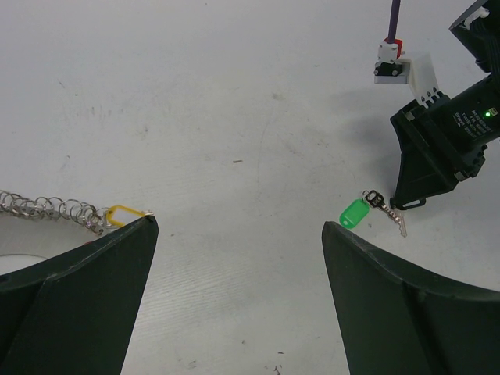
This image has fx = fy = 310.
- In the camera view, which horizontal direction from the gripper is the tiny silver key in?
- right
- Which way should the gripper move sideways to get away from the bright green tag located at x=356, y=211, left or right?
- left
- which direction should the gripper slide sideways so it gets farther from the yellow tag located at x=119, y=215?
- right
